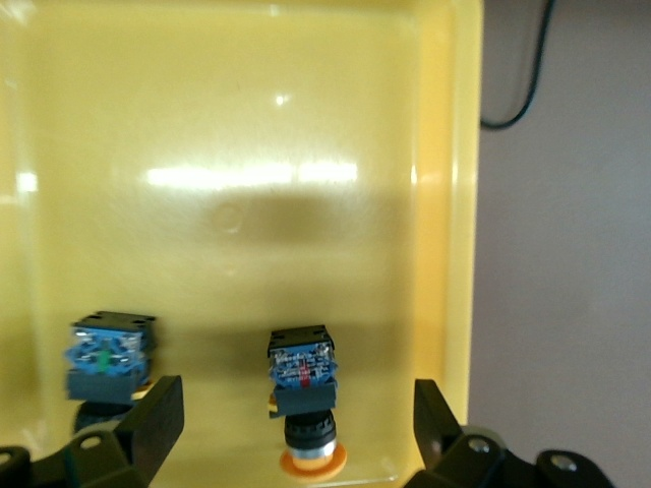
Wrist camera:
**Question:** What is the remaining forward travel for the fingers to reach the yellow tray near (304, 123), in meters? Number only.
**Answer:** 0.071

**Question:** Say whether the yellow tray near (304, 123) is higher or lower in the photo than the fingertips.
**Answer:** higher

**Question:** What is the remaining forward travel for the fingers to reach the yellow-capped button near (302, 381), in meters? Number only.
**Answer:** 0.041

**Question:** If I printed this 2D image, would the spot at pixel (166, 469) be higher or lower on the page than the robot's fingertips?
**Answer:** lower

